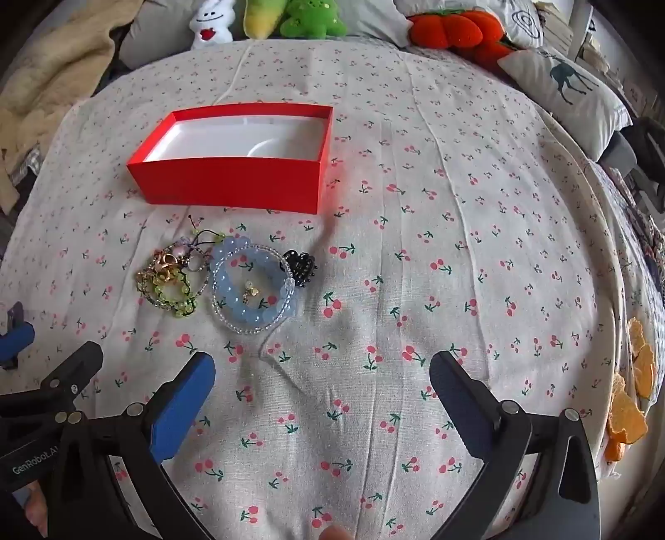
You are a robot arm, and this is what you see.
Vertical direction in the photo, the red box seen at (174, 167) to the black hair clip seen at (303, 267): down.
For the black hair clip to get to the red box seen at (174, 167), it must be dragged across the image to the left.
